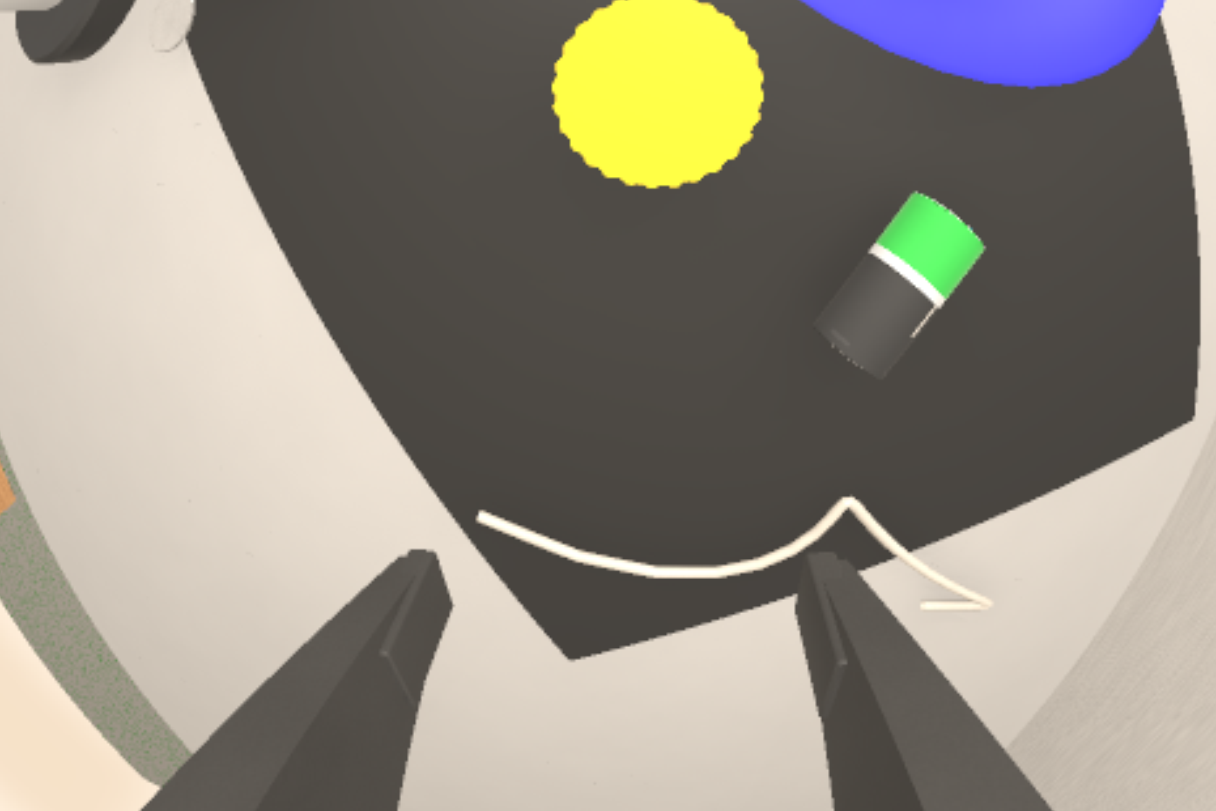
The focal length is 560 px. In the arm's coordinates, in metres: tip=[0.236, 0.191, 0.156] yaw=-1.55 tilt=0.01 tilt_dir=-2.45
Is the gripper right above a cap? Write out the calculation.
Cap: at (657, 90)
Spot straight below the gripper: (635, 403)
Offset right in the image ≈ 0.008 m
Offset up in the image ≈ 0.094 m
Image right, in the arm's axes = (cos(yaw), sin(yaw)) = (cos(-1.55), sin(-1.55)) = (0.021, -1.000)
Image up, in the arm's axes = (-sin(yaw), cos(yaw)) = (1.000, 0.021)
Move = offset right × image right + offset up × image up = 0.008 × (0.021, -1.000) + 0.094 × (1.000, 0.021) = (0.094, -0.006) m
Goal = tip + move = (0.236, 0.191) + (0.094, -0.006) = (0.330, 0.185) m
Distance to move = √(0.094² + (-0.006)²) = 0.094 m
Lined up (within 0.02 m)? 0.094 ≥ 0.02, so no
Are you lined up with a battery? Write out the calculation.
Battery: at (900, 286)
Spot straight below the gripper: (635, 403)
Offset right in the image ≈ 0.072 m
Offset up in the image ≈ 0.047 m
Image right, in the arm's axes = (cos(yaw), sin(yaw)) = (cos(-1.55), sin(-1.55)) = (0.021, -1.000)
Image up, in the arm's axes = (-sin(yaw), cos(yaw)) = (1.000, 0.021)
Move = offset right × image right + offset up × image up = 0.072 × (0.021, -1.000) + 0.047 × (1.000, 0.021) = (0.049, -0.071) m
Goal = tip + move = (0.236, 0.191) + (0.049, -0.071) = (0.285, 0.120) m
Distance to move = √(0.049² + (-0.071)²) = 0.086 m
Lined up (within 0.02 m)? 0.086 ≥ 0.02, so no
